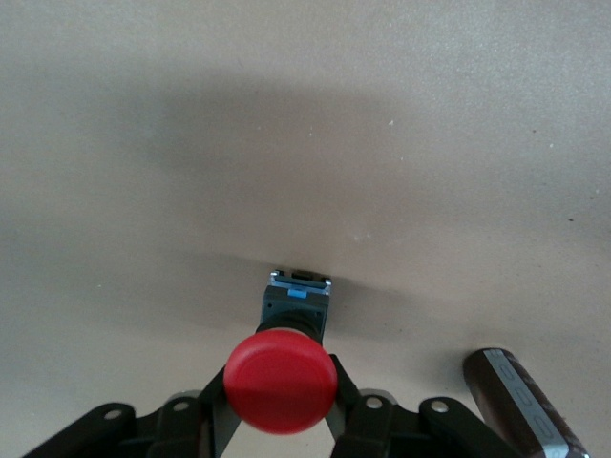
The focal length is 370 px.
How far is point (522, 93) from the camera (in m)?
0.147
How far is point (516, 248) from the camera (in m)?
0.171
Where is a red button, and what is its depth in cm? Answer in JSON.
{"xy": [281, 376], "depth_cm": 12.6}
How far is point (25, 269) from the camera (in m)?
0.210
